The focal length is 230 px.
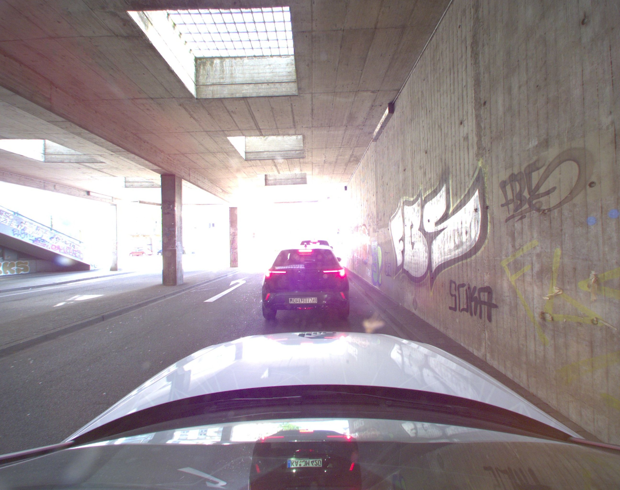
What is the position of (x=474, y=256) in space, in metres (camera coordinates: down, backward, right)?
(0.16, -2.96, 2.04)

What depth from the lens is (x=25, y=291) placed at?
9.22 meters

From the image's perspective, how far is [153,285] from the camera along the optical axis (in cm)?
858

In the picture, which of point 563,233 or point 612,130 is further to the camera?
point 563,233

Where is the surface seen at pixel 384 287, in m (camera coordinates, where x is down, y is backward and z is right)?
(1.26, -6.73, 2.05)

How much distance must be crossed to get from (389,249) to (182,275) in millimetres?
7617

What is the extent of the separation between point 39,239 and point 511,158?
1998 centimetres

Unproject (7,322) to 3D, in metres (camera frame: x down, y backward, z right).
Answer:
(1.51, -4.52, -5.98)

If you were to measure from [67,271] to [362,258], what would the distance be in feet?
62.0

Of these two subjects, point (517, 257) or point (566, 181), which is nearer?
point (566, 181)

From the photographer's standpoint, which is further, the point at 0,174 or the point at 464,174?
the point at 0,174

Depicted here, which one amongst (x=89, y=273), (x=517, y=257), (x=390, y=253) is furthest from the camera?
(x=89, y=273)

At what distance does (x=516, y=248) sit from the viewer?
2345 mm

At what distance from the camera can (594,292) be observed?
1697mm

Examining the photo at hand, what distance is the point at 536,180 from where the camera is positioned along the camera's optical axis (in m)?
2.13

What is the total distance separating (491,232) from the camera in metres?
2.67

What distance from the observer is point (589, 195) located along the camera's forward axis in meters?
1.72

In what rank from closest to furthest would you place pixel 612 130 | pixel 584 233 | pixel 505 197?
pixel 612 130, pixel 584 233, pixel 505 197

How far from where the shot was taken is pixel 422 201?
4298 millimetres

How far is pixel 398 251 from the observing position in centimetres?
561

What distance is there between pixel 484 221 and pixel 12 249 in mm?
21453

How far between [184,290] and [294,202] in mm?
11285

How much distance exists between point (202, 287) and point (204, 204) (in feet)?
35.7
